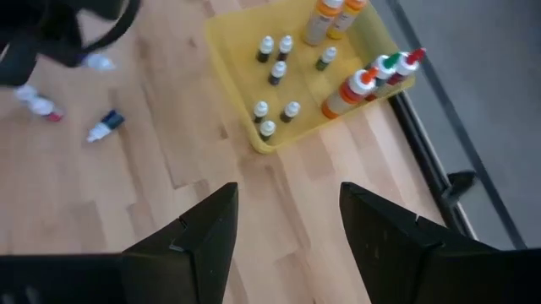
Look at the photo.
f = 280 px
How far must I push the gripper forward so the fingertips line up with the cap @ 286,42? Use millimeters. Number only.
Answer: 323
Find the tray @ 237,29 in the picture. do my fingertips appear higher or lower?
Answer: Lower.
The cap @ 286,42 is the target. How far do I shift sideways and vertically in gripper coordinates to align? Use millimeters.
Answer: 14 right; 61 up
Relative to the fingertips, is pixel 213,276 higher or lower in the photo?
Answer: Lower.
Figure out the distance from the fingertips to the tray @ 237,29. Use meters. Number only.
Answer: 0.335
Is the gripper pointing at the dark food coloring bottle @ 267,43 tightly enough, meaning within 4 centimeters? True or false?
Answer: False.
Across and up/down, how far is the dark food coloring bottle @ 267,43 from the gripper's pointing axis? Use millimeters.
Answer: 13 left; 60 up
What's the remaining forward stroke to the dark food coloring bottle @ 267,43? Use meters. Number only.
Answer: 0.315
